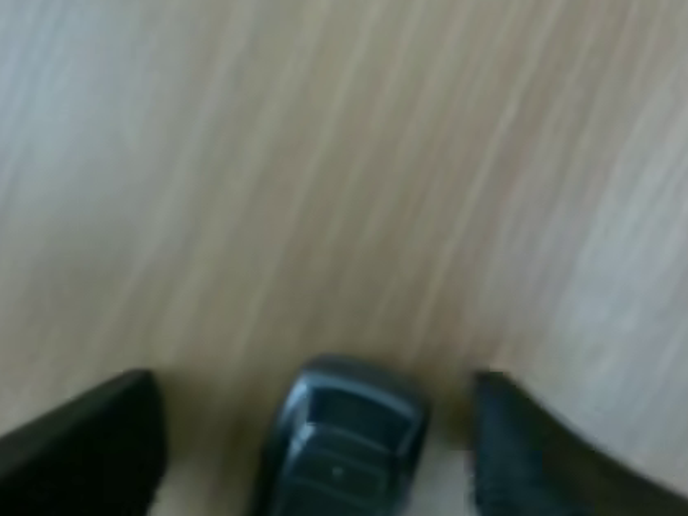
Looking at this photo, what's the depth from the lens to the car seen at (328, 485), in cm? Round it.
9
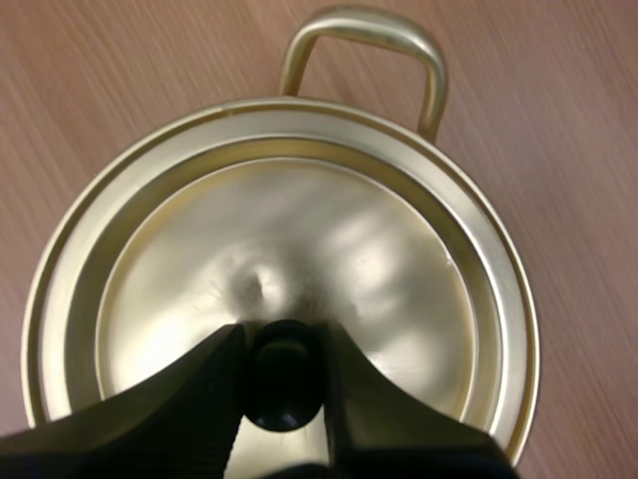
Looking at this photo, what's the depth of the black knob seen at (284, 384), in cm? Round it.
11
